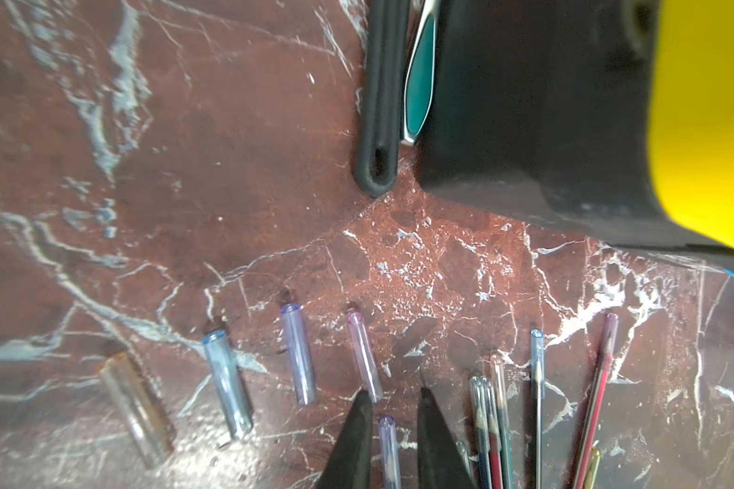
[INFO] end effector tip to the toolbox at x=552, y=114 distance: 9 centimetres
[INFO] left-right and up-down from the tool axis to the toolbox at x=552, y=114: right: 5 centimetres and up: 7 centimetres
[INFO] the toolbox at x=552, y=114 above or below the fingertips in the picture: above
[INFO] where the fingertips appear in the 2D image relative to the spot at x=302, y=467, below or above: above
